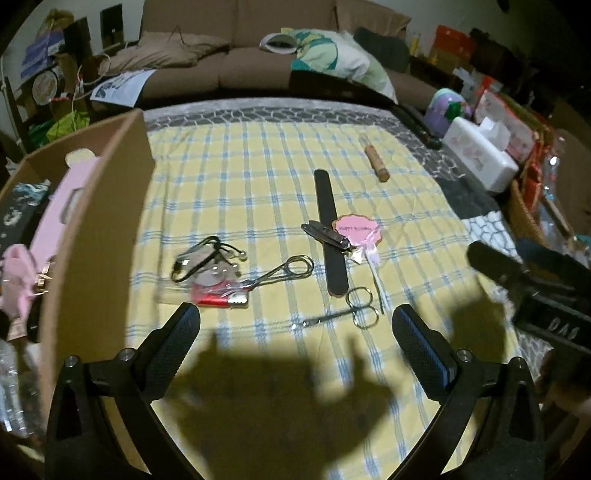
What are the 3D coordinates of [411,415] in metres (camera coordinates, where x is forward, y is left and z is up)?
(0.133, -0.096, -0.146)

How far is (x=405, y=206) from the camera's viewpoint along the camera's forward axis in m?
0.276

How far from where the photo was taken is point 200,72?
2.202 feet

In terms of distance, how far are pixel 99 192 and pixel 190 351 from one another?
14.0 cm

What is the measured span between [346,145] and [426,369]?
1.147 feet

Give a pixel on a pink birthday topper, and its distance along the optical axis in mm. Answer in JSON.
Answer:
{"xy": [357, 230], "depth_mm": 238}

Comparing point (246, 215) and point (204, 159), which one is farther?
point (204, 159)

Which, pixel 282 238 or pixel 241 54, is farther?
pixel 241 54

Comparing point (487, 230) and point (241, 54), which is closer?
point (487, 230)

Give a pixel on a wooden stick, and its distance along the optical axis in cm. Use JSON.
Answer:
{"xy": [376, 162], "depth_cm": 31.2}

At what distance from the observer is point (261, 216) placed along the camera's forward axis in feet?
0.782

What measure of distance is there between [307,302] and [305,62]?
0.850 m

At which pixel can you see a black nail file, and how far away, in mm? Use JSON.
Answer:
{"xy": [327, 221], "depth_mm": 243}

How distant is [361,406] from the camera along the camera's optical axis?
139 mm

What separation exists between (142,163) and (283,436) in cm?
29.9

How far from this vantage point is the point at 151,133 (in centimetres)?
31.4

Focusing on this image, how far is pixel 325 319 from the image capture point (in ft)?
0.596

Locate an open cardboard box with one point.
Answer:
(95, 230)

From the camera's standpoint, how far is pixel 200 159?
0.284m

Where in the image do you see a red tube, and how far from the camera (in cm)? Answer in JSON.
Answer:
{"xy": [220, 297], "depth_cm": 17.3}

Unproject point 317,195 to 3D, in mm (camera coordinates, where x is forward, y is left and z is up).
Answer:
(266, -26, 52)

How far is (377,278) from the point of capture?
20.7 cm

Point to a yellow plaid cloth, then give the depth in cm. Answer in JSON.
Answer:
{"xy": [237, 173], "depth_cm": 27.5}
